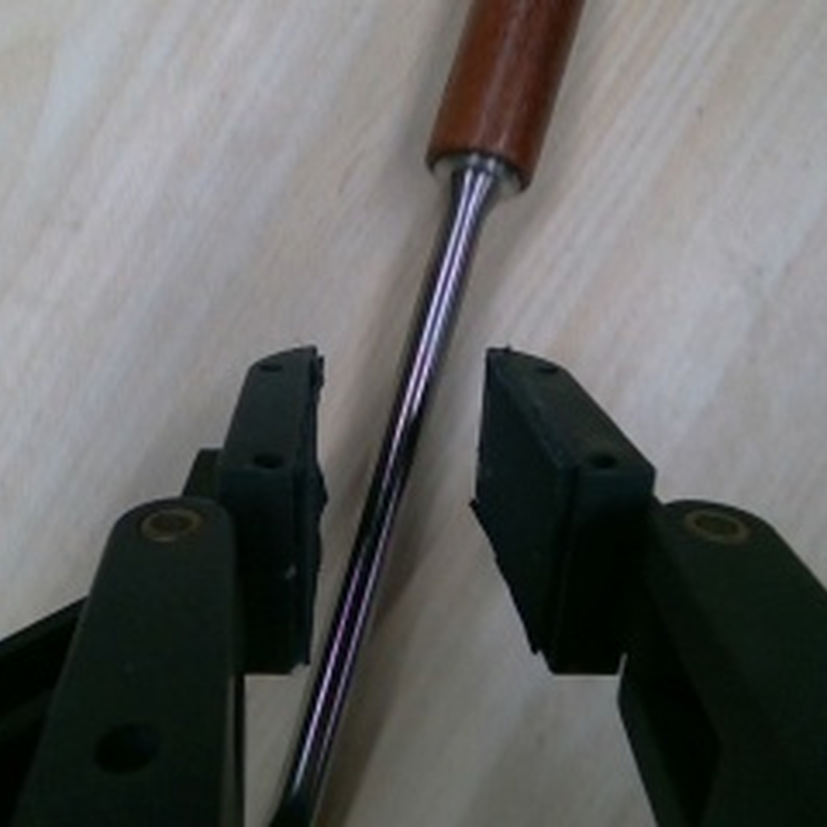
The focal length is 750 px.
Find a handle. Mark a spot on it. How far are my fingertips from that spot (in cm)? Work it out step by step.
Where the fingertips would meet: pixel (418, 427), depth ≈ 11.2 cm
Handle: pixel (501, 94), depth ≈ 10.1 cm
Ahead = object depth - fingertip depth = 10.1 - 11.2 = -1.1 cm
Right of the fingertips ≈ 1.0 cm
Down from the fingertips ≈ -4.5 cm
Total distance = √(ahead² + right² + down²) = √((-1.1)² + 1.0² + (-4.5)²) = 4.7 cm
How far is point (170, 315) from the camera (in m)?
0.129
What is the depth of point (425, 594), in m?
0.126
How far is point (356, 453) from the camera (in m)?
0.128
